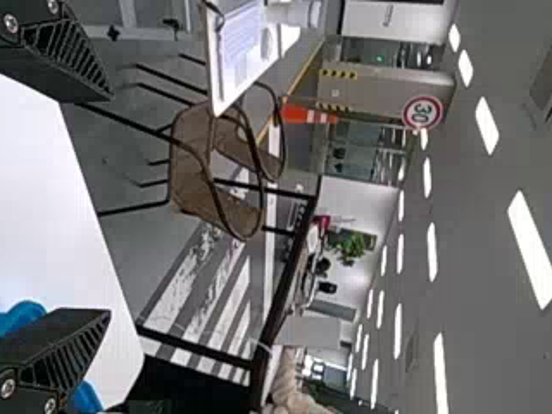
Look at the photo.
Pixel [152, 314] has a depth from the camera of 97.7in.
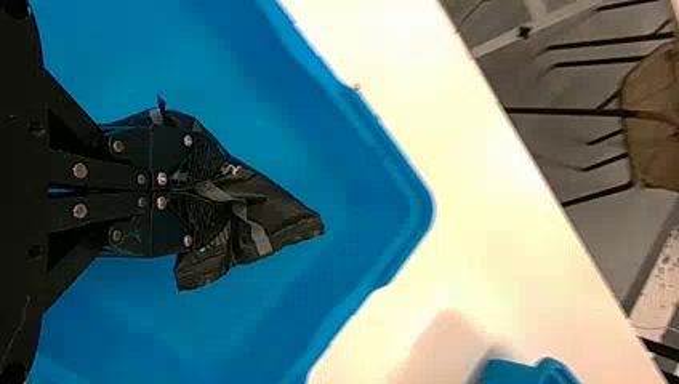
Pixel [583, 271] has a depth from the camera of 19.0in.
